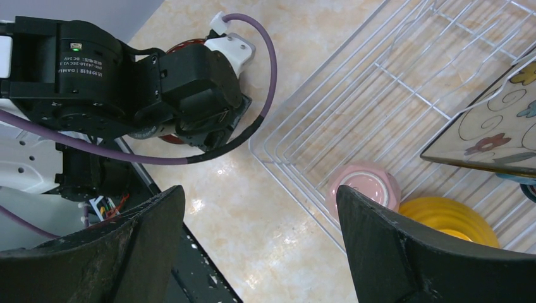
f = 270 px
Input: So in this frame, is the gripper off to the right or the left of the yellow bowl @ [436, 211]?
Output: left
Input: Should the robot move its gripper left or right to get away from the dish rack @ [426, 53]?
Output: left
Input: The dish rack @ [426, 53] remains still. In the picture, must the yellow bowl @ [436, 211] travel down or up to get to it?
Output: up
